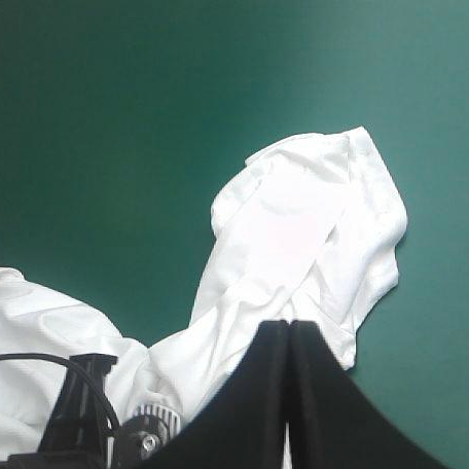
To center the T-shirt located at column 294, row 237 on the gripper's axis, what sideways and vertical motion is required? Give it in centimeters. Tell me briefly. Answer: You'd move 0.8 cm to the right and 9.2 cm down.
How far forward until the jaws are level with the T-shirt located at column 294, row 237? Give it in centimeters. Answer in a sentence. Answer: Depth-wise, along the approach, the T-shirt located at column 294, row 237 lies in front of the fingers by 29.9 cm.
